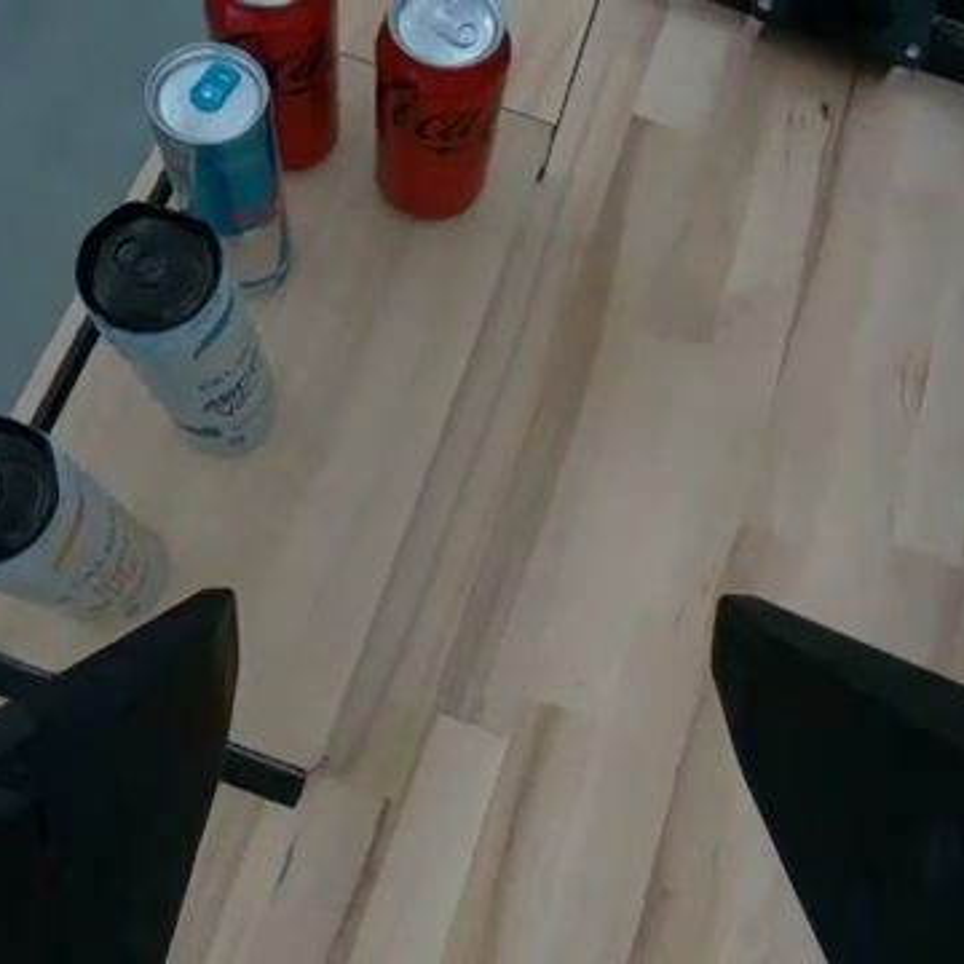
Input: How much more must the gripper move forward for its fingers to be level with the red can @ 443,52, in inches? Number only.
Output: 14
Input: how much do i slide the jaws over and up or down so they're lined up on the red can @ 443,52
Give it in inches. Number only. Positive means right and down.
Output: [0, -4]
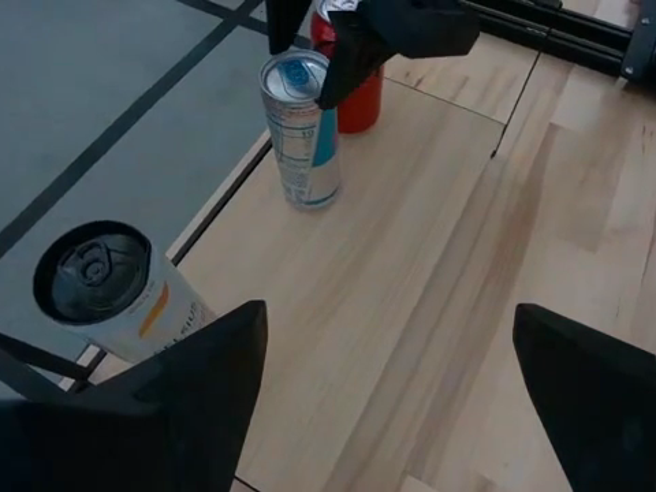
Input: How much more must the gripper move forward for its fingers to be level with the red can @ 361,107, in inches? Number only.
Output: 14
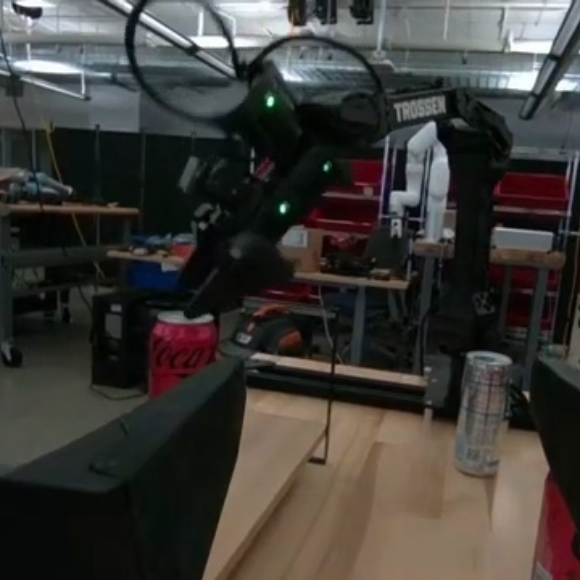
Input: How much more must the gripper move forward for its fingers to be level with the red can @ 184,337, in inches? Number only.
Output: 15
